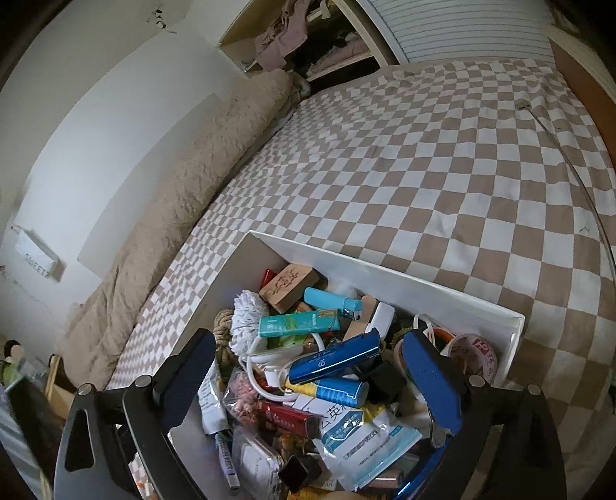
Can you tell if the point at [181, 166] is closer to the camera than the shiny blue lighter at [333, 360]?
No.
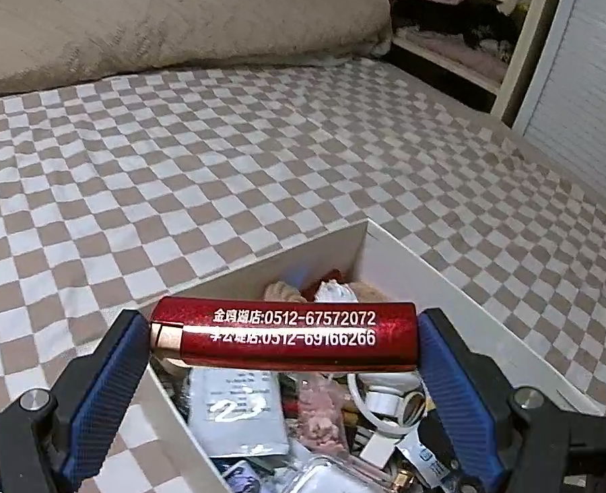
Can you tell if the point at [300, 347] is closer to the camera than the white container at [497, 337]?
Yes.
